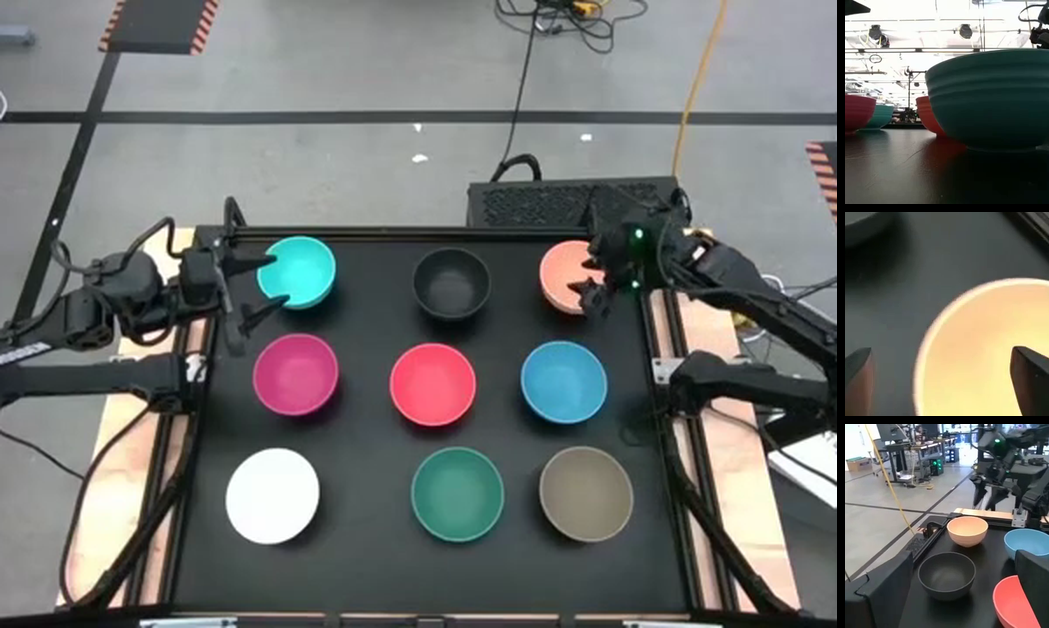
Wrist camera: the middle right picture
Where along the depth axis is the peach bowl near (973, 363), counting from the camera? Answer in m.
approx. 0.237 metres
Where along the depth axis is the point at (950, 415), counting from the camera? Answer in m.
approx. 0.219 metres
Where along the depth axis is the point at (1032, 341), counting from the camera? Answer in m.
approx. 0.243 metres
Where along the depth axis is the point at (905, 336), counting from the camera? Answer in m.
approx. 0.276 metres
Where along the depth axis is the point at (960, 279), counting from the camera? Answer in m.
approx. 0.300 metres
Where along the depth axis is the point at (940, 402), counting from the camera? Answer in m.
approx. 0.210 metres
